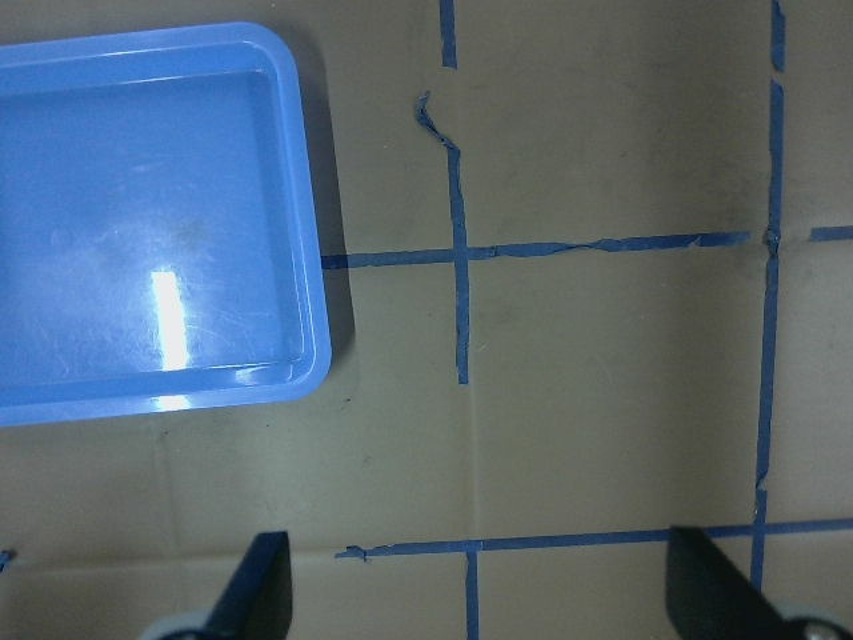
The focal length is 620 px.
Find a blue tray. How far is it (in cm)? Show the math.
Pixel: (161, 276)
Edge pixels: (133, 33), (167, 410)
Apparent span = √((167 - 133)² + (410 - 33)²) = 379 px
Physical span ≈ 26.3 cm
Depth = focal length × physical span / apparent span = 620 × 26.3 / 379 = 43.0 cm
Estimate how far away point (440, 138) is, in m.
0.45
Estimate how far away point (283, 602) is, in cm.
13.8
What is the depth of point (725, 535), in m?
0.51
